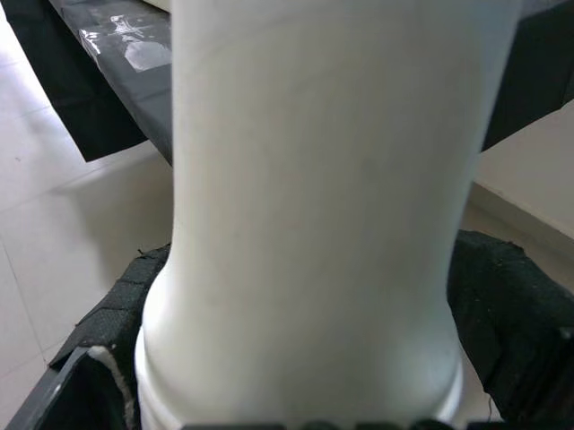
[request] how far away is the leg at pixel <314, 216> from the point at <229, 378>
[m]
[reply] 0.032 meters
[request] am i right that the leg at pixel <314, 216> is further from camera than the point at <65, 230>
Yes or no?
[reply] No
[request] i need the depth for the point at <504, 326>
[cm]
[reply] 6.7 centimeters
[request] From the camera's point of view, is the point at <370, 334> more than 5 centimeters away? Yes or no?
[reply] Yes
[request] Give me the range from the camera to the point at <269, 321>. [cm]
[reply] 6.2 centimeters
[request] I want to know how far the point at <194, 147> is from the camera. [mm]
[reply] 61 millimeters
